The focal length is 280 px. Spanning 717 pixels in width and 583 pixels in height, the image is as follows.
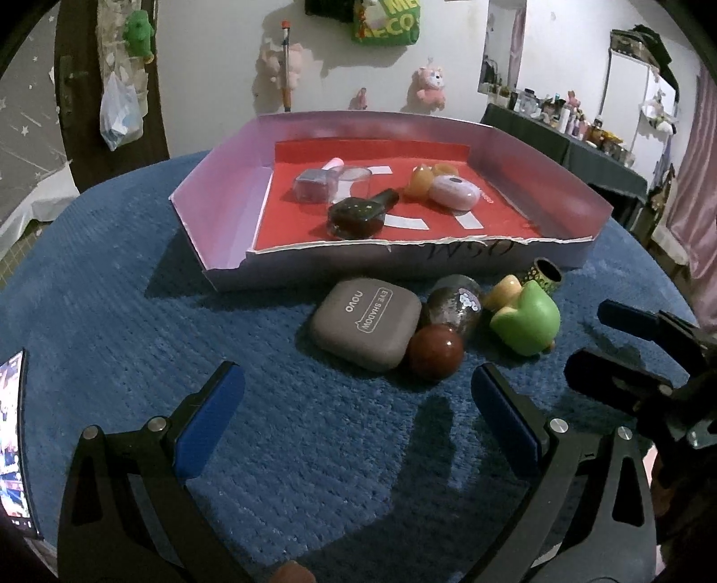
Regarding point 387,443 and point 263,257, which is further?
point 263,257

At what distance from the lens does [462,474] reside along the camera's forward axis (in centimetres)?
9.3

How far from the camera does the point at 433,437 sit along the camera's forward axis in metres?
0.107

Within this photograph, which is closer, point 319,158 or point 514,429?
point 514,429

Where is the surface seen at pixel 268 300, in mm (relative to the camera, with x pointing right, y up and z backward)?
(-52, -8, -158)

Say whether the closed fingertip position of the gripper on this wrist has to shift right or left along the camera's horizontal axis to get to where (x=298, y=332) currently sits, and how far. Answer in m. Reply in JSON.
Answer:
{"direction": "left", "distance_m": 0.030}

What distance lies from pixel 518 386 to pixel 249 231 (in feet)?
0.698

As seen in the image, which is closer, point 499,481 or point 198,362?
point 499,481

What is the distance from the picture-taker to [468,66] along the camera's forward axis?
43.32 inches

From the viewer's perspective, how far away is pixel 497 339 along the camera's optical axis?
0.145 m

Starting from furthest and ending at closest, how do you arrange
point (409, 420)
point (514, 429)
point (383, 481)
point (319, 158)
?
point (319, 158)
point (409, 420)
point (383, 481)
point (514, 429)

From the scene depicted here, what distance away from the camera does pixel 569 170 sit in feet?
2.951

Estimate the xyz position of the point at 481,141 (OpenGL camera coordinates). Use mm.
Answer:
(175, 202, -318)

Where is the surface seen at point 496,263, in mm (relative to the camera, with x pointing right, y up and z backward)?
(94, 16, -167)

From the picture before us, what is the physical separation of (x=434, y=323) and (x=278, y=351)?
8.0 centimetres

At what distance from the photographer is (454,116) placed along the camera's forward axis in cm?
132.6

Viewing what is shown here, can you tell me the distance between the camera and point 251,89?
1049 millimetres

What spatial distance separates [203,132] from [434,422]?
1594mm

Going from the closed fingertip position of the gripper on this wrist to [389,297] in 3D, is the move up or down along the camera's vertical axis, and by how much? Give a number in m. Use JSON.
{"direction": "up", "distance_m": 0.029}

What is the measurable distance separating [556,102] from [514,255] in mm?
1918

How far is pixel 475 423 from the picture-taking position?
0.111m

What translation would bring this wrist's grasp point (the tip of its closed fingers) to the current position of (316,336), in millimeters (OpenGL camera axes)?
(-19, 11, -1)

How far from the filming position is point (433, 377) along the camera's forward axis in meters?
0.119

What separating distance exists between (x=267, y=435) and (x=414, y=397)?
69 mm

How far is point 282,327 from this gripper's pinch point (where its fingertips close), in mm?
44

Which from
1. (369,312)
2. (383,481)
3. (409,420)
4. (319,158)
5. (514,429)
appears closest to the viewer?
(514,429)
